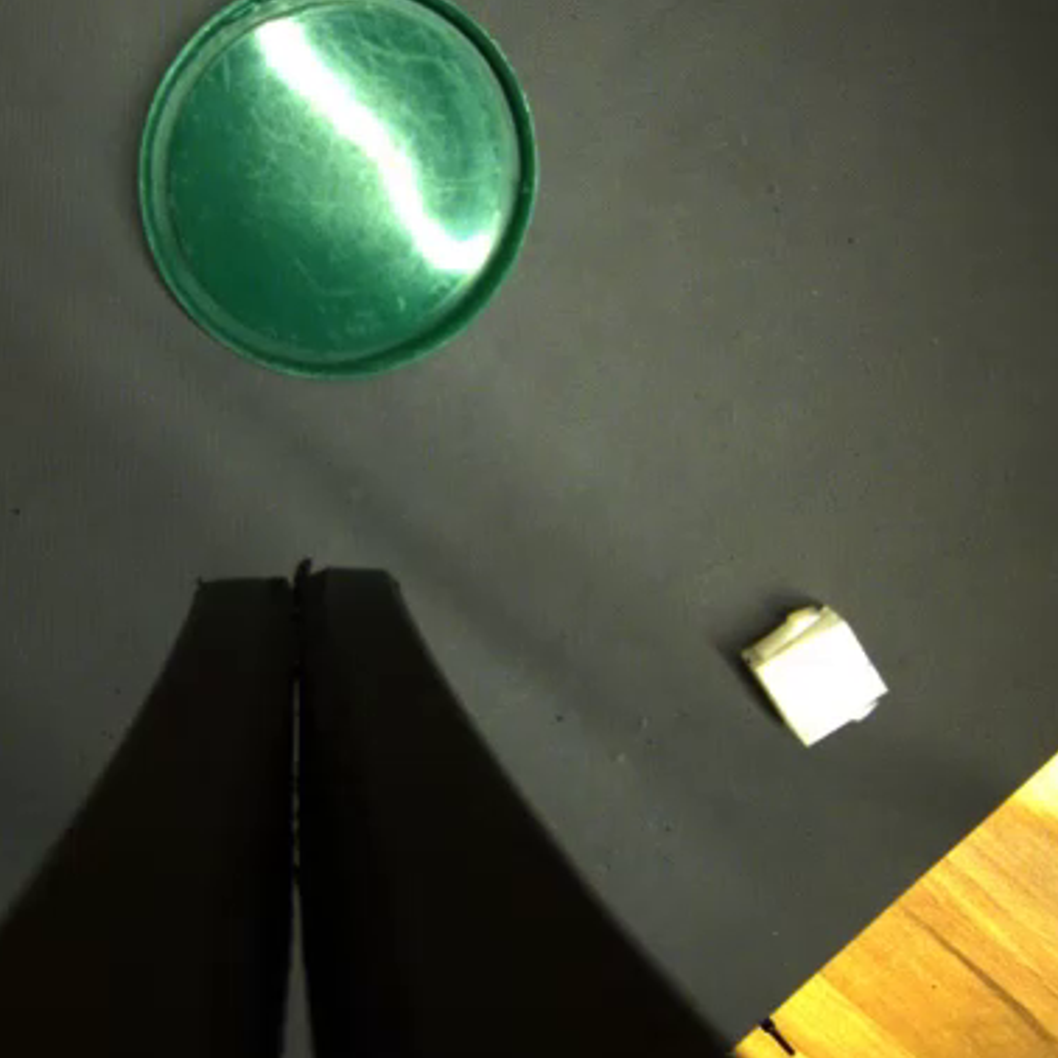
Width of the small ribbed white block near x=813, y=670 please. Approximately 2 cm
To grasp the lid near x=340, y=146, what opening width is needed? Approximately 7 cm
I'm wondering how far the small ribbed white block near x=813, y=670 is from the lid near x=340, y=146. Approximately 14 cm
